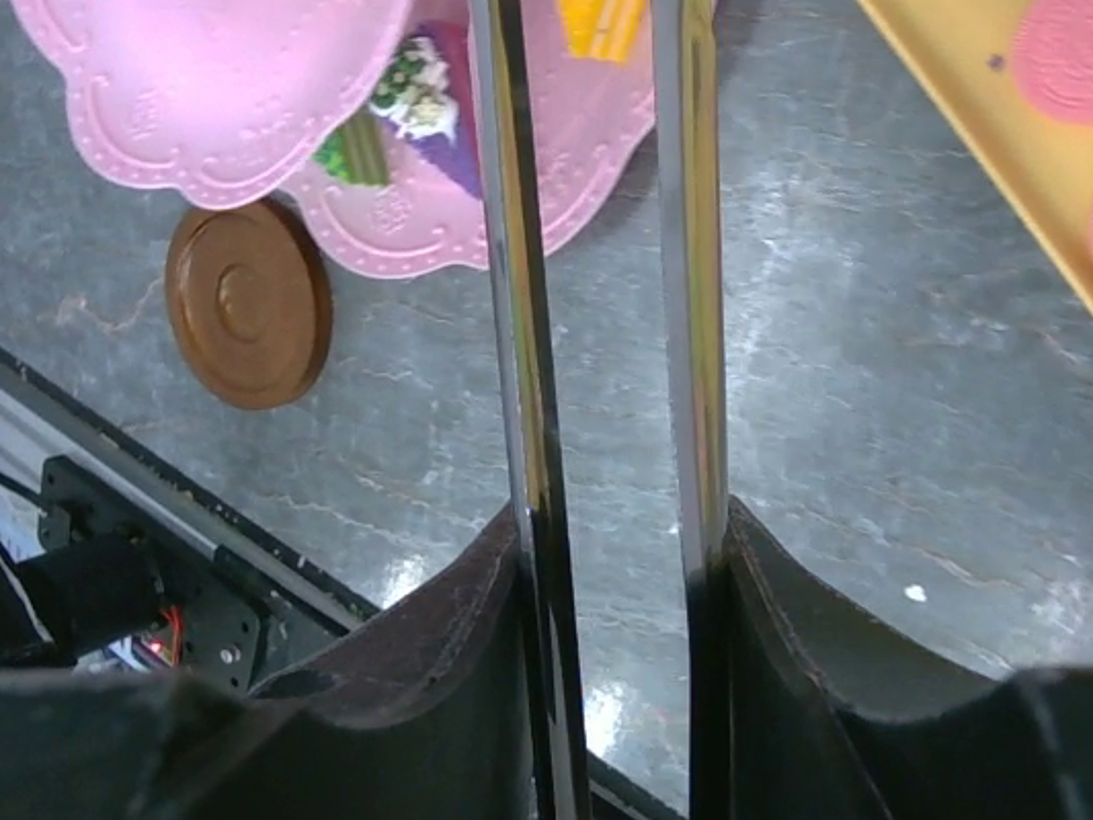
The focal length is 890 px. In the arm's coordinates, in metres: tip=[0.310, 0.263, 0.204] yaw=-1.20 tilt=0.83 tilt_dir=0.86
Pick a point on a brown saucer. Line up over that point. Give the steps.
Brown saucer: at (247, 277)
Where the gripper would land: (874, 374)
Error right in the picture ≈ -0.310 m
Error up in the picture ≈ 0.035 m
Picture right, in the arm's axes = (cos(yaw), sin(yaw)) = (cos(-1.20), sin(-1.20)) = (0.362, -0.932)
Picture up, in the arm's axes = (-sin(yaw), cos(yaw)) = (0.932, 0.362)
Move = error right · picture right + error up · picture up = -0.310 · (0.362, -0.932) + 0.035 · (0.932, 0.362) = (-0.080, 0.302) m
Target = tip + move = (0.310, 0.263) + (-0.080, 0.302) = (0.230, 0.565) m
Length of the move = √((-0.080)² + 0.302²) = 0.312 m
Lined up before the move (within 0.02 m)? 0.312 ≥ 0.02, so no
